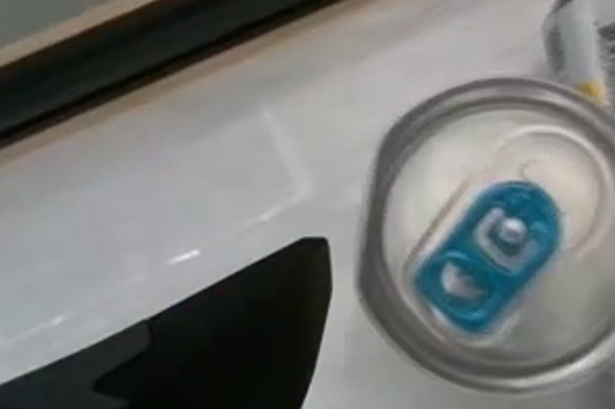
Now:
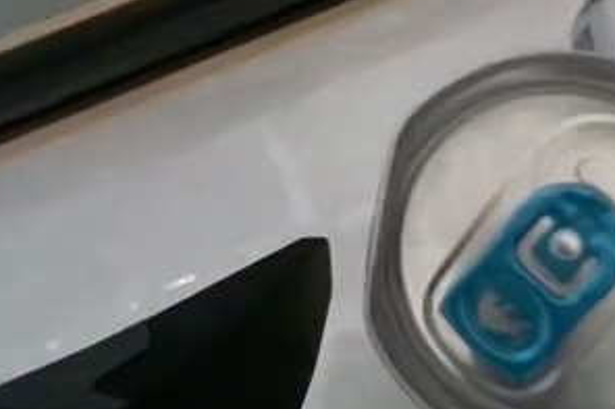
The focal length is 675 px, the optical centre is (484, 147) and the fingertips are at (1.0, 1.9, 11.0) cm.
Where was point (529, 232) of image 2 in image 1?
[483, 220]
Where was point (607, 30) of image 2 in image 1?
[574, 31]
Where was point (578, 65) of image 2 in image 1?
[524, 86]
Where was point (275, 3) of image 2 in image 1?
[273, 4]
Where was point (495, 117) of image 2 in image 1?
[457, 128]
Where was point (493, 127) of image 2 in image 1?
[456, 137]
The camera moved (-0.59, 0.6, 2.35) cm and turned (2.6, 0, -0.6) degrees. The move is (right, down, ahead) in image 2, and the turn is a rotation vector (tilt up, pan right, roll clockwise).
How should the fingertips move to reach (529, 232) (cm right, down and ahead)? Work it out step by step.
In image 1: (483, 220)
Lens distortion: small
Corrected for the turn = (483, 220) rotated by (-2.6, 0, 0.6) degrees = (482, 251)
Parallax in x = 482 − 529 = -47 px
Pixels from centre = 482 − 484 = -2 px
Depth = (focal length × move right − pixels from centre × move ahead) ÷ parallax = (675 × (-0.59) − (-2) × 2.35) ÷ (-47) = (-398.25 − (-4.7)) ÷ (-47) = -393.55 ÷ (-47) = 8.4 cm
Right of the camera = (x − centre x) × depth ÷ focal length = (529 − 484) × 8.4 ÷ 675 = 0.6 cm
Down from the camera = (y − centre y) × depth ÷ focal length = (232 − 147) × 8.4 ÷ 675 = 1.1 cm
Offset = (right, down, depth) − fingertips = (0.6, 1.1, 8.4) − (1.0, 1.9, 11.0) = (-0.4, -0.8, -2.6) cm
Between the fingers? maybe
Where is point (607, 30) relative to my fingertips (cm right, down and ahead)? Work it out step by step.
In image 1: (574, 31)
Lens distortion: small
Corrected for the turn = (574, 31) rotated by (-2.6, 0, 0.6) degrees = (574, 63)
Parallax in x = 574 − 607 = -33 px
Pixels from centre = 574 − 484 = 90 px
Depth = (focal length × move right − pixels from centre × move ahead) ÷ parallax = (675 × (-0.59) − 90 × 2.35) ÷ (-33) = (-398.25 − 211.5) ÷ (-33) = -609.75 ÷ (-33) = 18.5 cm
Right of the camera = (x − centre x) × depth ÷ focal length = (607 − 484) × 18.5 ÷ 675 = 3.4 cm
Down from the camera = (y − centre y) × depth ÷ focal length = (30 − 147) × 18.5 ÷ 675 = -3.2 cm
Offset = (right, down, depth) − fingertips = (3.4, -3.2, 18.5) − (1.0, 1.9, 11.0) = (2.4, -5.1, 7.5) cm
Between the fingers? no
